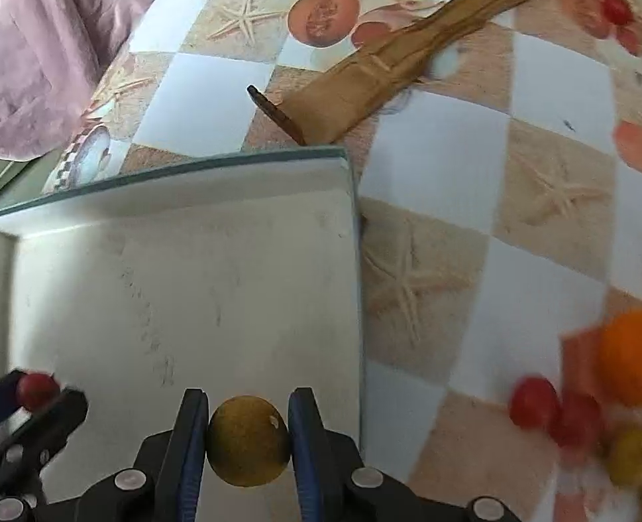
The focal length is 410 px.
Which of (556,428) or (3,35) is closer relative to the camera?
(556,428)

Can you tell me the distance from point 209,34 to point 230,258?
0.485 ft

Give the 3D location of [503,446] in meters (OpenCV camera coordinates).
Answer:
(0.079, 0.073, 0.145)

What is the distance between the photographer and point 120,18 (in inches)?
15.50

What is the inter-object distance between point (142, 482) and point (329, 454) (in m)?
0.039

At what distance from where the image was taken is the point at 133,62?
0.219 meters

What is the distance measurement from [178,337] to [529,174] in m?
0.177

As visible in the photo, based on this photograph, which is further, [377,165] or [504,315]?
[377,165]

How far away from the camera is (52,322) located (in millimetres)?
181

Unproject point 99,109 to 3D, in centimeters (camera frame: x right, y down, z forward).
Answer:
(-13.2, -9.8, 21.4)

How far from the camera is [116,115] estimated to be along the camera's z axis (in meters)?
0.210

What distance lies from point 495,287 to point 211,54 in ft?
0.639

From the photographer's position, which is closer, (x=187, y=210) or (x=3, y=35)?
(x=187, y=210)

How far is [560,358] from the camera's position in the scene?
0.489ft

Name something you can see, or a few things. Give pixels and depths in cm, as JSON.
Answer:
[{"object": "checked table", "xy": [468, 159], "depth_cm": 17.7}]

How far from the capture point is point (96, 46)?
15.67 inches

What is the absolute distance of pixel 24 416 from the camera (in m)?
0.161

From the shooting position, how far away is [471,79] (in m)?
0.186
